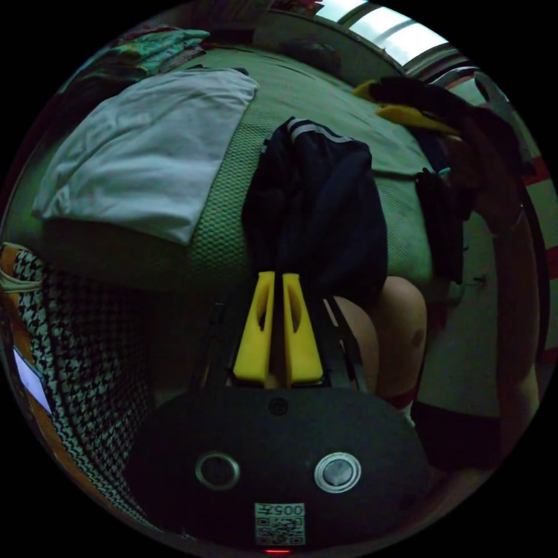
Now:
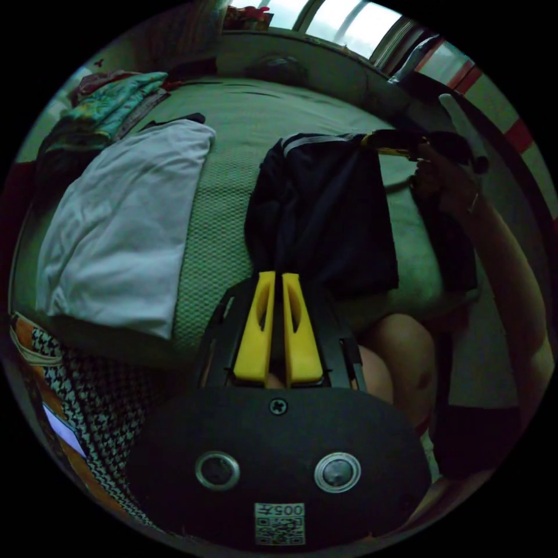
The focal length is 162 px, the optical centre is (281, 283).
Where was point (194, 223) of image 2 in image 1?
[232, 148]
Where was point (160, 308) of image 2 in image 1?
[186, 208]
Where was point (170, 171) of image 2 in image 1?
[218, 101]
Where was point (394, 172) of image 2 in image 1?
[402, 166]
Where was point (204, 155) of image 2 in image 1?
[249, 100]
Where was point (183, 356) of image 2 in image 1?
[193, 272]
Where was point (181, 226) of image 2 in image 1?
[220, 146]
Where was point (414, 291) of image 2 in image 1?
[409, 263]
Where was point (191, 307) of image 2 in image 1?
[217, 216]
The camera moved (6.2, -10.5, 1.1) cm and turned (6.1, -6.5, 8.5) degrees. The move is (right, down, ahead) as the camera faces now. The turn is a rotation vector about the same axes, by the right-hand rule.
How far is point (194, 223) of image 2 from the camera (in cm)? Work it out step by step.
Same point in image 1: (232, 148)
Lens distortion: too large to triangulate
Depth ~ 26.6 cm
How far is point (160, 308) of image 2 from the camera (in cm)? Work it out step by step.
Same point in image 1: (186, 208)
Lens distortion: too large to triangulate
Depth ~ 21.1 cm
